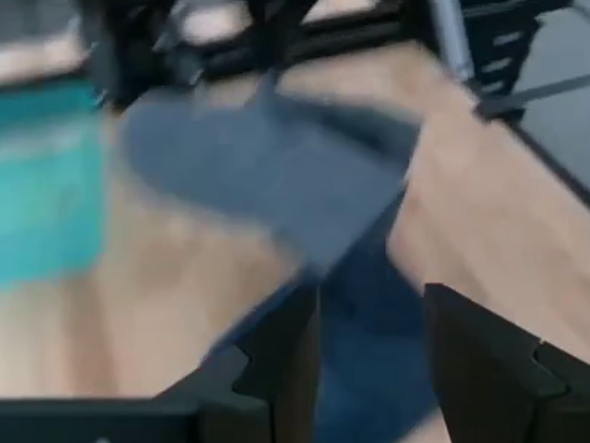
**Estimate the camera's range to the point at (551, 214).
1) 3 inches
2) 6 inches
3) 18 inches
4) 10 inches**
3

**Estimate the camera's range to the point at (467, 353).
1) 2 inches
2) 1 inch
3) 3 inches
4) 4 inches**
3

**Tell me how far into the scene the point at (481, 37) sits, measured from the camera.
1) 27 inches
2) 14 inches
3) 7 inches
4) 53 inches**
1

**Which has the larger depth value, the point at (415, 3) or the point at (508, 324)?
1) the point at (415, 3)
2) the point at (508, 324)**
1

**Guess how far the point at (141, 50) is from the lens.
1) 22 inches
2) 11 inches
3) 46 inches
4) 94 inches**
1

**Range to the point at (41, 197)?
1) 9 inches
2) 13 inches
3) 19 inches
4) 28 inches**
3

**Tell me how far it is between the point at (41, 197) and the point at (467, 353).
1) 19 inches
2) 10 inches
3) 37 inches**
1

